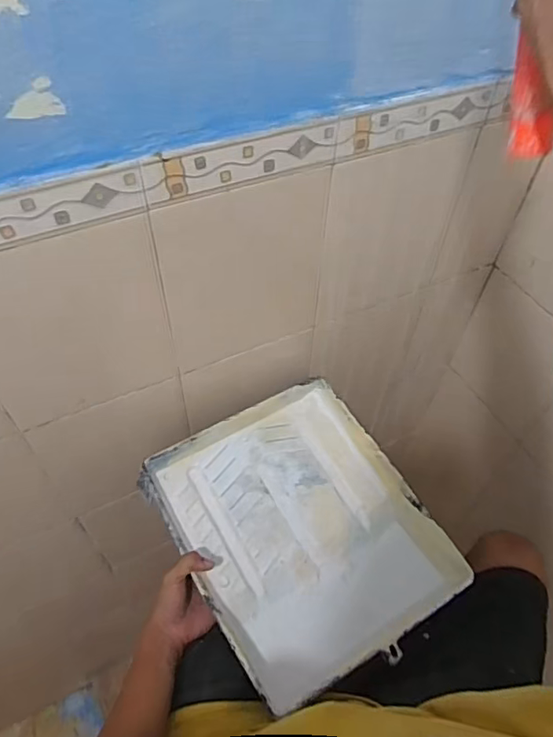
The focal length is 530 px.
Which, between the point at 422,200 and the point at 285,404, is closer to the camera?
the point at 422,200

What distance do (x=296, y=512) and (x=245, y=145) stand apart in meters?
0.453

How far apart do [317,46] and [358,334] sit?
1.359 feet

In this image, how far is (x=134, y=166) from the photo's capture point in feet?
1.484

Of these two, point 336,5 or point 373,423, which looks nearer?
point 336,5

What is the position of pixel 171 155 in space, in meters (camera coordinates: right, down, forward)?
(-0.091, -0.185, 0.460)

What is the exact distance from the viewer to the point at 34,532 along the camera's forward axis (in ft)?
2.682

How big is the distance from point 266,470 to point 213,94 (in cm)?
46.9

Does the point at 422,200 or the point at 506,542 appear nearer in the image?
the point at 422,200

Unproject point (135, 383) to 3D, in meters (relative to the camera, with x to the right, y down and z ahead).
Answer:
(-0.175, 0.019, 0.656)

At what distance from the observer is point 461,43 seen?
520 millimetres

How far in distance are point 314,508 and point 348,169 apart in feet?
1.392

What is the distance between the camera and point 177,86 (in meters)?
0.422

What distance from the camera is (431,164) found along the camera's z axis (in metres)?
0.609

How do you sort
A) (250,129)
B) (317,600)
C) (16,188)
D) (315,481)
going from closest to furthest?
(16,188), (250,129), (317,600), (315,481)

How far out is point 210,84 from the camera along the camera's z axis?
43.4 centimetres

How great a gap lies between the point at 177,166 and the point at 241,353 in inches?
11.61

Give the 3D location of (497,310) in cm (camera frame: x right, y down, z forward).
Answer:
(36.4, -9.5, 87.3)

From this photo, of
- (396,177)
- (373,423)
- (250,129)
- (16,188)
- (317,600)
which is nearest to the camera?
(16,188)

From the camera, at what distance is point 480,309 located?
895 mm

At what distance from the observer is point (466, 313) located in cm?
90.7

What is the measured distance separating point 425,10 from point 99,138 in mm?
317

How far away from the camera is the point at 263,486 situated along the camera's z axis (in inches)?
28.16
